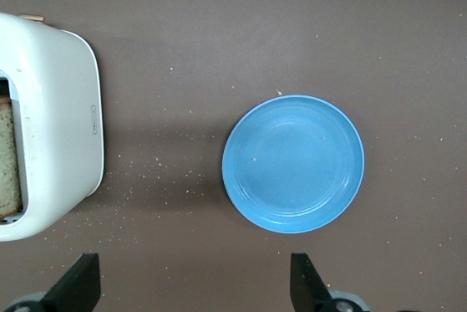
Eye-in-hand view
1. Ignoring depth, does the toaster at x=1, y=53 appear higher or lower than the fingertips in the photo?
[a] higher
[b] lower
a
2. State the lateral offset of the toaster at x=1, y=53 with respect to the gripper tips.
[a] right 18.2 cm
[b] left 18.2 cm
b
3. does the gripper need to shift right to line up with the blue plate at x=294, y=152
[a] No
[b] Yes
b
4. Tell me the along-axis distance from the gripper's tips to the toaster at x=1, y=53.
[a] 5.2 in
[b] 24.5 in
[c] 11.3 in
a
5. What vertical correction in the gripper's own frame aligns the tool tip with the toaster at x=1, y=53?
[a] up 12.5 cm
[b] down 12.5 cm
a
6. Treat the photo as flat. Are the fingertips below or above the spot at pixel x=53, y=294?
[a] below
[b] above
b
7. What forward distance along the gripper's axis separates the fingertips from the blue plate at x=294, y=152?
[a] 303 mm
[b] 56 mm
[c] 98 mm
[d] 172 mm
a
